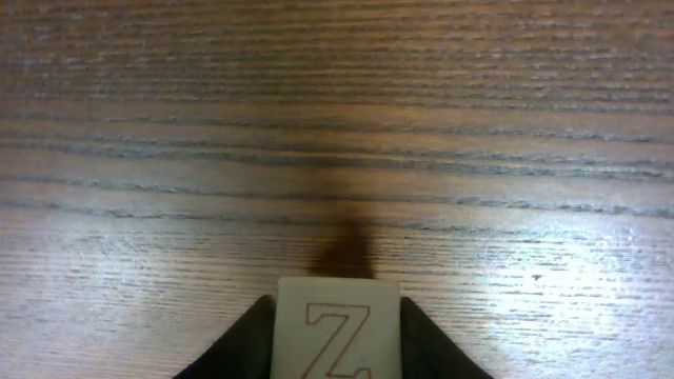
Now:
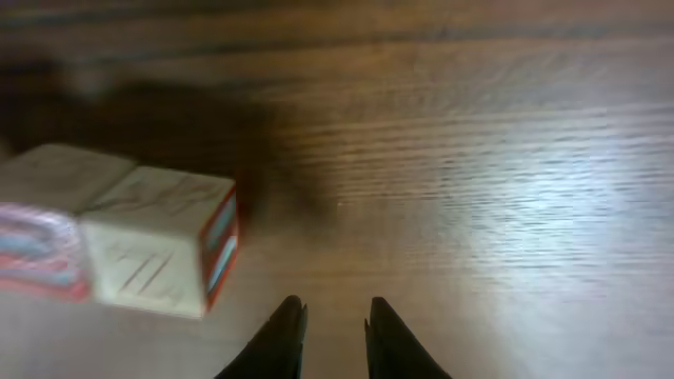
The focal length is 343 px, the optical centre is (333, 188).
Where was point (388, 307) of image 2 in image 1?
on the gripper
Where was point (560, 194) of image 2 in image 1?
out of view
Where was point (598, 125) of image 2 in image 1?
out of view
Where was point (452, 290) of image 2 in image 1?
out of view
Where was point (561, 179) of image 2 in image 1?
out of view
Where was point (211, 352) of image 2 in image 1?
out of view
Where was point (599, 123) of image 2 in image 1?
out of view
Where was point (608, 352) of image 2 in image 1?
out of view
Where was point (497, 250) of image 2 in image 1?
out of view
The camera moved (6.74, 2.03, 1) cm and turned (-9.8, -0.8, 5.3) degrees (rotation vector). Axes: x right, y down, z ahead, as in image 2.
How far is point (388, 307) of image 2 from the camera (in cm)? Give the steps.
Match in image 1: it moves with the camera, so can't triangulate
Depth by eye ≈ 8.4 cm
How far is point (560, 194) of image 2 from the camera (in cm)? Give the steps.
Match in image 1: out of view, so can't triangulate
Depth by eye ≈ 10.1 cm
